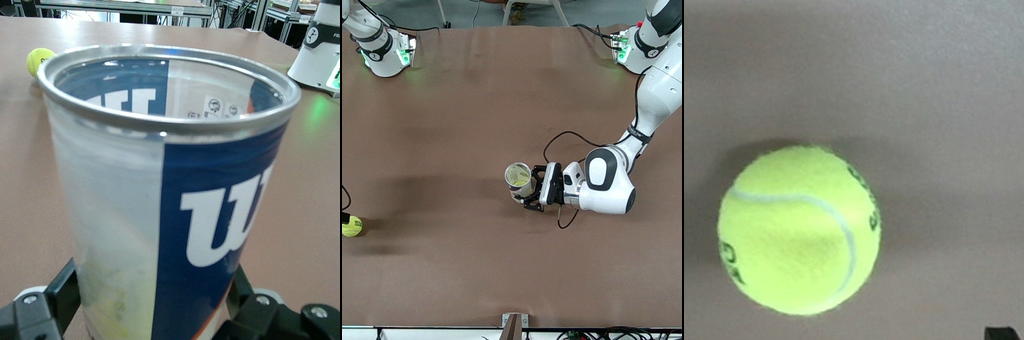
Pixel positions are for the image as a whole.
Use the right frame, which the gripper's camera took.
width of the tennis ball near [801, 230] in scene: 7 cm
